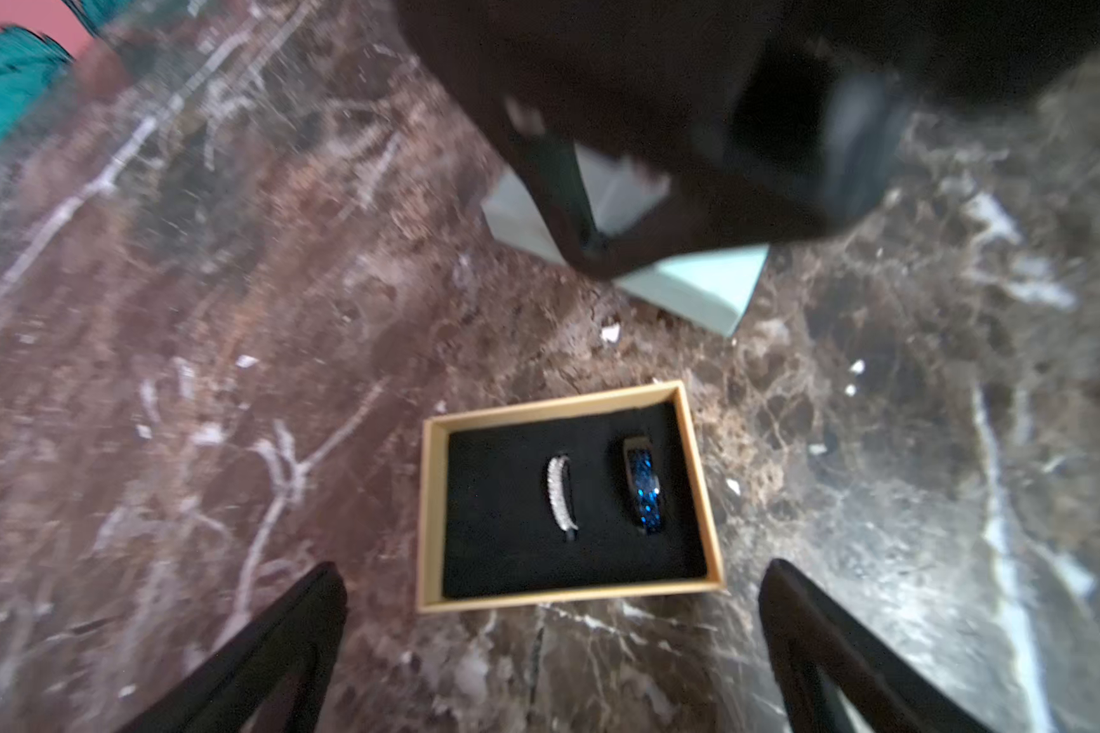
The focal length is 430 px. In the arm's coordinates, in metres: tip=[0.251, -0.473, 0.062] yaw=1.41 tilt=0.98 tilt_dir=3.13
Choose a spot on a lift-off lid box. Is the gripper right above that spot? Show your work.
Lift-off lid box: pixel (430, 518)
Spot straight below the gripper: (567, 583)
Error right in the picture ≈ -0.039 m
Error up in the picture ≈ 0.015 m
Picture right, in the arm's axes = (cos(yaw), sin(yaw)) = (cos(1.41), sin(1.41)) = (0.160, 0.987)
Picture up, in the arm's axes = (-sin(yaw), cos(yaw)) = (-0.987, 0.160)
Move = error right × picture right + error up × picture up = -0.039 × (0.160, 0.987) + 0.015 × (-0.987, 0.160) = (-0.021, -0.036) m
New position = tip + move = (0.251, -0.473) + (-0.021, -0.036) = (0.230, -0.509) m
Distance to move = √((-0.021)² + (-0.036)²) = 0.042 m
Lined up (within 0.02 m)? 0.042 ≥ 0.02, so no
